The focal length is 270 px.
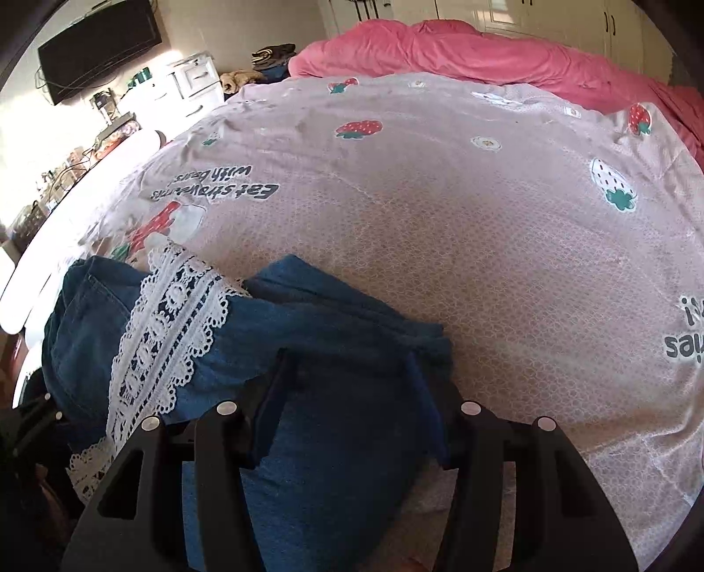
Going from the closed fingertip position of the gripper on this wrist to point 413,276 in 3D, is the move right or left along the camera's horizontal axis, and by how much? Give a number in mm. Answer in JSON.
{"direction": "right", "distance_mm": 35}

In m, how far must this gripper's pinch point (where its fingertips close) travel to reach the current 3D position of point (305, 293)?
0.04

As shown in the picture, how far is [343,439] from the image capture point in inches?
3.53

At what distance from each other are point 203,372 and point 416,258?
0.13 m

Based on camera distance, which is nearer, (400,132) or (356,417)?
(356,417)

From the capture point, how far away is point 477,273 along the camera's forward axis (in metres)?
0.14

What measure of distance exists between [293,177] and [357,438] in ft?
0.76

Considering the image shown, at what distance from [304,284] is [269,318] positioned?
1.15 inches

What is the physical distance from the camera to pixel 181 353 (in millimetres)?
116

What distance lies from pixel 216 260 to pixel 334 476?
176mm

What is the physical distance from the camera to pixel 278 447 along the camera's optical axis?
0.09 m

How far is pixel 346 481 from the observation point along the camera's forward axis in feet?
0.27

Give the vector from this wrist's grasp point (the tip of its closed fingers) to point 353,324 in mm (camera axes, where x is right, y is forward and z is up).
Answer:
(1, -15, 22)

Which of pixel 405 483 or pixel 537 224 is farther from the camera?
pixel 537 224

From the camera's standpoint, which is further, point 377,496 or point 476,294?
point 476,294

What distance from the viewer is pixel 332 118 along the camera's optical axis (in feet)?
1.08

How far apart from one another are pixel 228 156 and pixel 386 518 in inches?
16.23

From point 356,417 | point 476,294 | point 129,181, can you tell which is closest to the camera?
point 356,417

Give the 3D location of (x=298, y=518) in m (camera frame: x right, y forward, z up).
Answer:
(-0.020, 0.074, -0.088)

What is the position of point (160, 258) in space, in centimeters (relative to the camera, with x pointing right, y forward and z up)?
(-11.6, 13.5, 1.9)

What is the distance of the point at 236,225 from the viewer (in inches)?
8.51

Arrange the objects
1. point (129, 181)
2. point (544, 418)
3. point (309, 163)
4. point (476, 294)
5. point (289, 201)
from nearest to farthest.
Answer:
point (544, 418), point (476, 294), point (289, 201), point (309, 163), point (129, 181)

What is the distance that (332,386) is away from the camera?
102mm

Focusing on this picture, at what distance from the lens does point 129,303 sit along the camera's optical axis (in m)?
0.16

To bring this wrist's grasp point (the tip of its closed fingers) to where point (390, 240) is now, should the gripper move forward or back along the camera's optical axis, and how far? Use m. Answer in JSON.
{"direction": "forward", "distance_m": 0.042}

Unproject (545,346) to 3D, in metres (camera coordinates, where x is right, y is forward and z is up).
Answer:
(0.098, 0.107, -0.029)

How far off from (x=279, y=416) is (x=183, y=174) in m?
0.41
